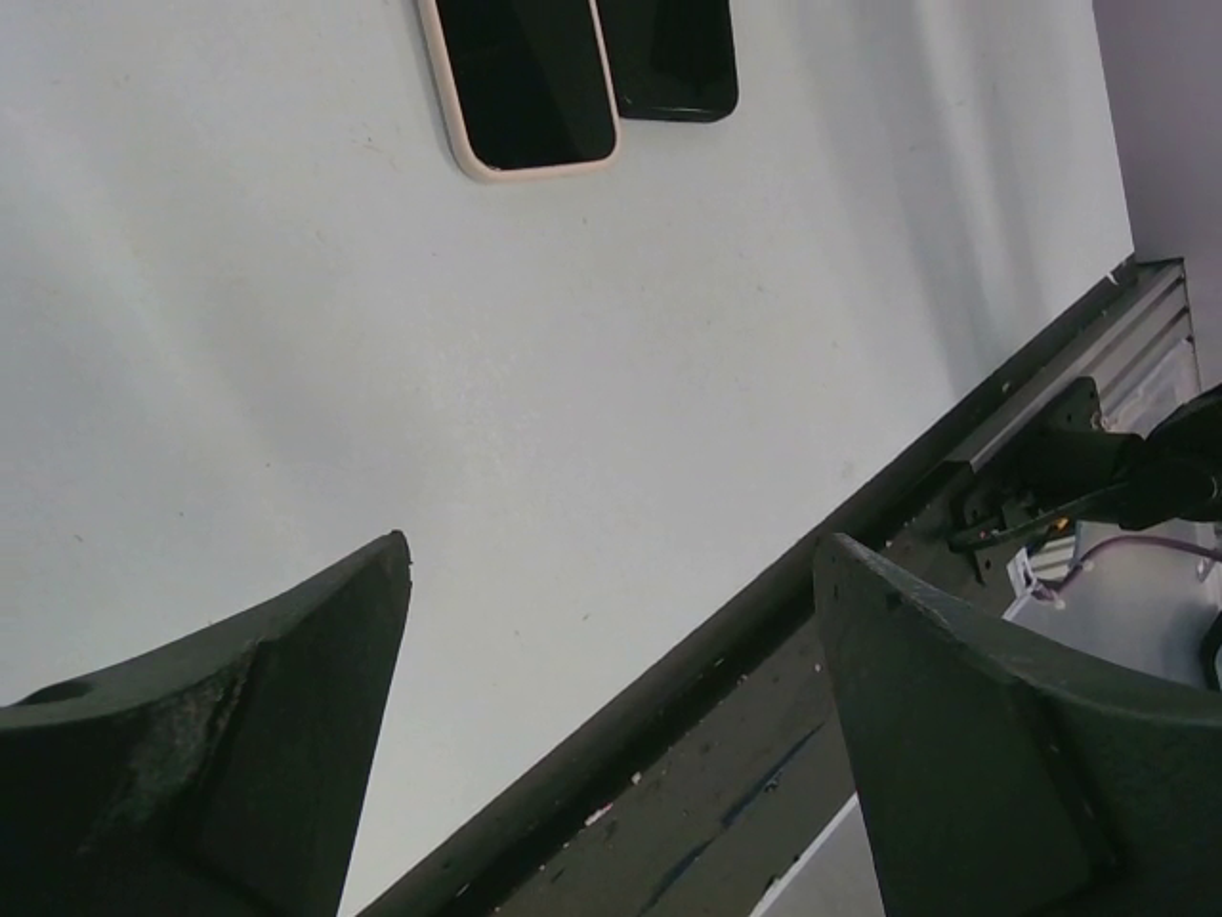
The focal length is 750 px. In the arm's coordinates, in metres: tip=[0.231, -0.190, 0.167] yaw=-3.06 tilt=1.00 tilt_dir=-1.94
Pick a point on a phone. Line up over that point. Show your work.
Phone: at (520, 65)
Spot straight below the gripper: (383, 505)
Gap right in the picture ≈ 0.053 m
Gap up in the picture ≈ 0.172 m
Picture right, in the arm's axes = (cos(yaw), sin(yaw)) = (cos(-3.06), sin(-3.06)) = (-0.997, -0.082)
Picture up, in the arm's axes = (-sin(yaw), cos(yaw)) = (0.082, -0.997)
Move = gap right × picture right + gap up × picture up = 0.053 × (-0.997, -0.082) + 0.172 × (0.082, -0.997) = (-0.039, -0.176) m
New position = tip + move = (0.231, -0.190) + (-0.039, -0.176) = (0.192, -0.366) m
Distance to move = √((-0.039)² + (-0.176)²) = 0.180 m
Lined up before moving (within 0.02 m)? 0.180 ≥ 0.02, so no
